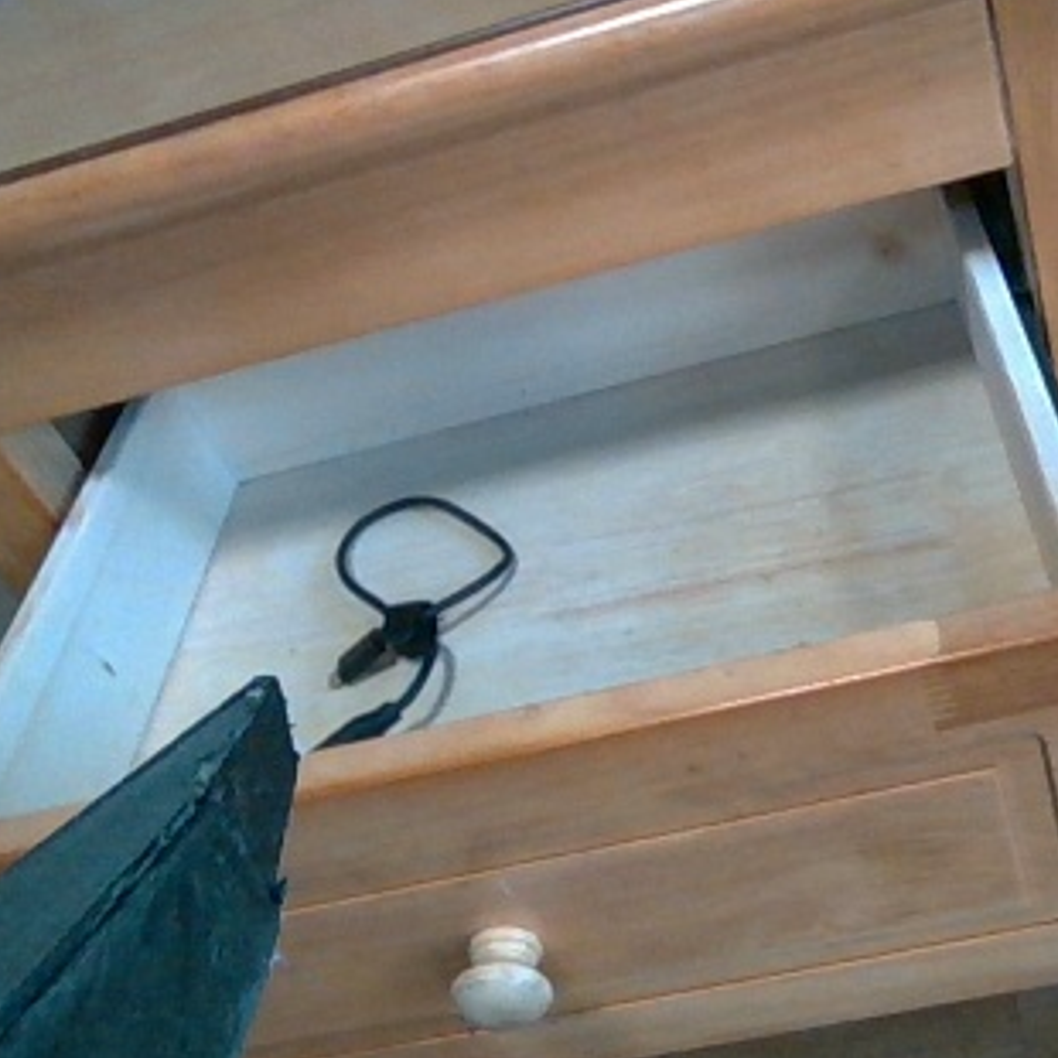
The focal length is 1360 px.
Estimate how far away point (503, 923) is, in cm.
34.4
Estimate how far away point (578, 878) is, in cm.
33.4
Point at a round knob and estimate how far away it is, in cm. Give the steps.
Pixel: (499, 970)
Edge pixels: (485, 928), (511, 1024)
Apparent span = sqrt((511 - 485)^2 + (1024 - 928)^2) = 99 px
True span: about 2.3 cm
Depth = focal length * true span / apparent span = 1360 * 2.3 / 99 = 31.6 cm
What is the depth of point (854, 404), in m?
0.53
